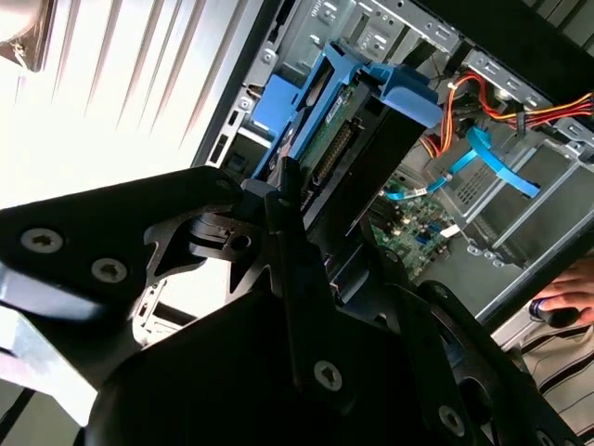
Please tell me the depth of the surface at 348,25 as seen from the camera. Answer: 259 mm, roughly.
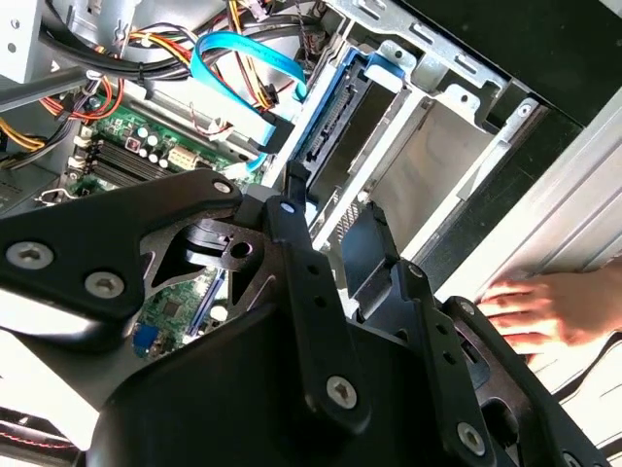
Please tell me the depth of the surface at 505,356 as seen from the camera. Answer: 105 mm, roughly.
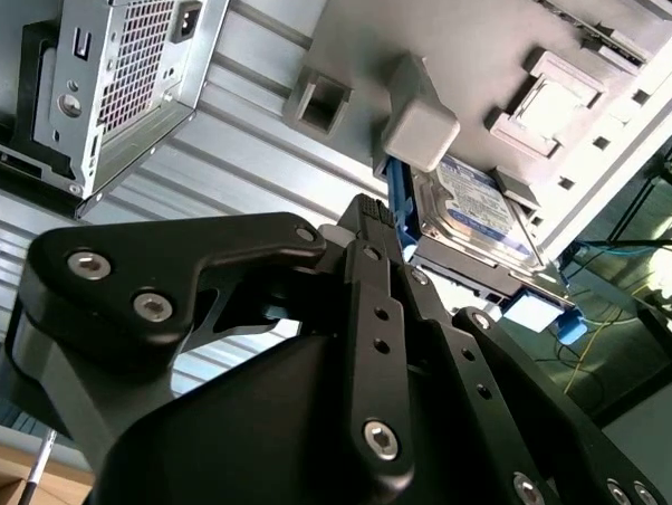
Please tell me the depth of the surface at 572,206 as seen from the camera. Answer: 377 mm, roughly.
